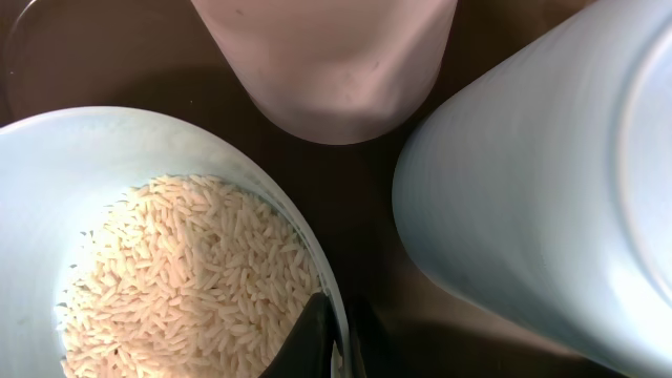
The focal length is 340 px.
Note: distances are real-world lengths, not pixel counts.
**How far is the point at [67, 171] to the point at [411, 295]?**
~12 cm

**What's the range from the camera to the point at [67, 171]?**
~11 cm

**camera to the point at [210, 47] distance pls**
~13 cm

**Can you tell how far the point at [166, 232] is from the camera?**
~12 cm

